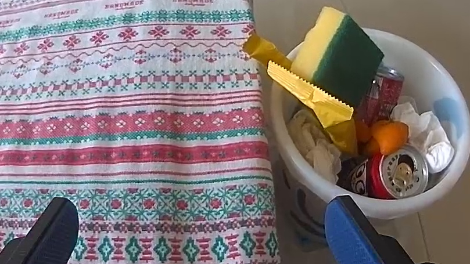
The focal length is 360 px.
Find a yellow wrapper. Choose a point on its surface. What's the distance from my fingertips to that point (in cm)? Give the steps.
Where the fingertips would meet: pixel (205, 203), depth: about 12.9 cm
Yellow wrapper: pixel (257, 46), depth: about 26.8 cm
Forward = object depth - fingertip depth = 26.8 - 12.9 = 13.9 cm
Right of the fingertips: about 4.0 cm
Down from the fingertips: about -8.1 cm
Total distance = sqrt(forward^2 + right^2 + down^2) = sqrt(13.9^2 + 4.0^2 + (-8.1)^2) = 16.6 cm
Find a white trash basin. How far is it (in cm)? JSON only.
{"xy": [431, 86], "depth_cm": 29.8}
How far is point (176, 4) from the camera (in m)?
0.339
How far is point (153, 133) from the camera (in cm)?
25.0
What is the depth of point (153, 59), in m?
0.293
